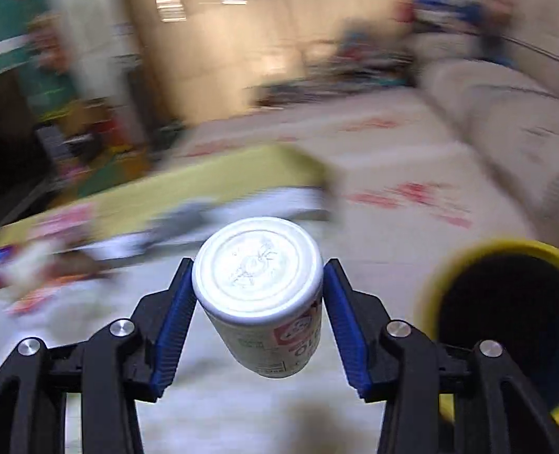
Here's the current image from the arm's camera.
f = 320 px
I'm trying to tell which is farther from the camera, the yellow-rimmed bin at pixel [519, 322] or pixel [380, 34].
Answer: pixel [380, 34]
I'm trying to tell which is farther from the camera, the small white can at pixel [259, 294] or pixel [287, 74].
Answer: pixel [287, 74]
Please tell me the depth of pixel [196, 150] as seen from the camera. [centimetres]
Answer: 215.5 centimetres
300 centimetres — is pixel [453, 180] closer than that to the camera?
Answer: yes
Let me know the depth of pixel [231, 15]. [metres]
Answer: 2.317 metres
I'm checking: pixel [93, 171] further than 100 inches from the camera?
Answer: no
